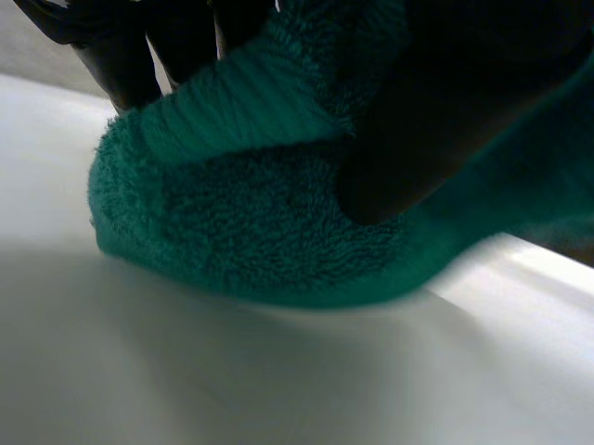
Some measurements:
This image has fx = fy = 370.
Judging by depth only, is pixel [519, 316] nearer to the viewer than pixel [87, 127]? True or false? true
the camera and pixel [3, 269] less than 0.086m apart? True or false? false
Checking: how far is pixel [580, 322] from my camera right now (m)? ~0.222m
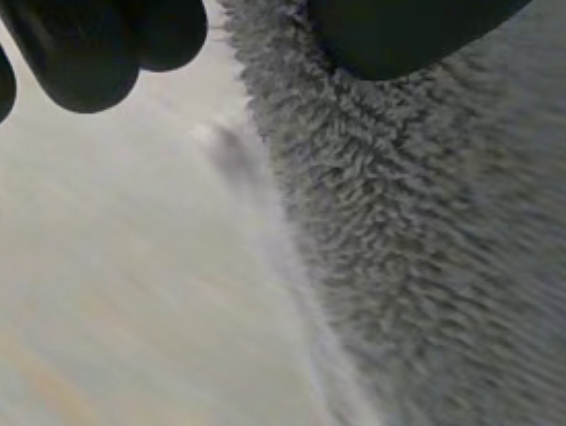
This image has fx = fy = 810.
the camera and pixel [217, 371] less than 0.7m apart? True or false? true
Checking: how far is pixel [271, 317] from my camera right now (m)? ~0.561m
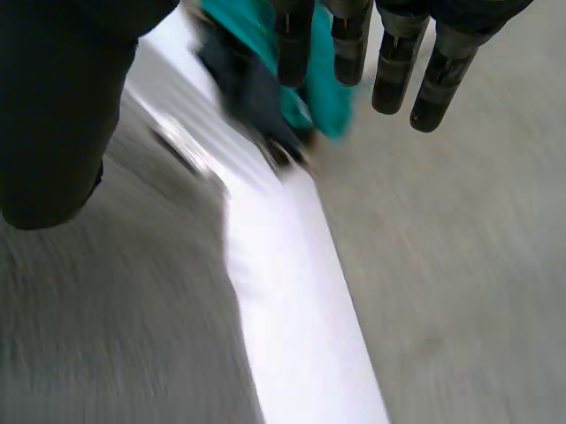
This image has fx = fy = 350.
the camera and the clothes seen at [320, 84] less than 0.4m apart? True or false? false
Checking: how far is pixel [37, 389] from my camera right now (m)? ~0.140m
